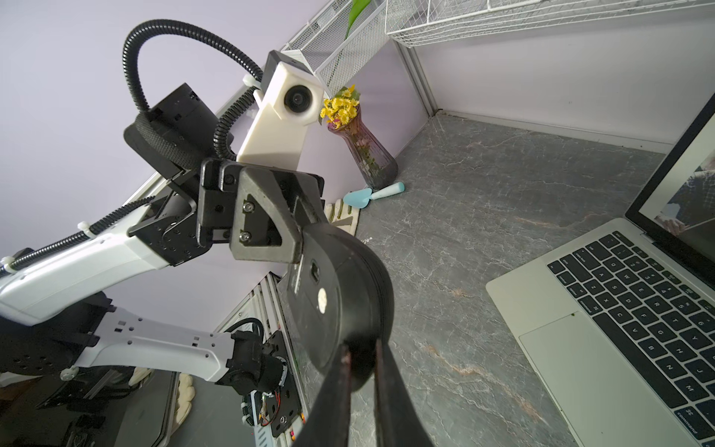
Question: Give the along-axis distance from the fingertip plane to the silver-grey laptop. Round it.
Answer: 0.18 m.

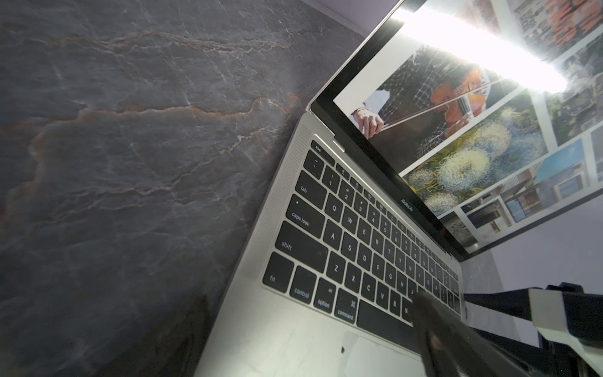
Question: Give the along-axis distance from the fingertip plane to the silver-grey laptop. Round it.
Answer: 0.06 m.

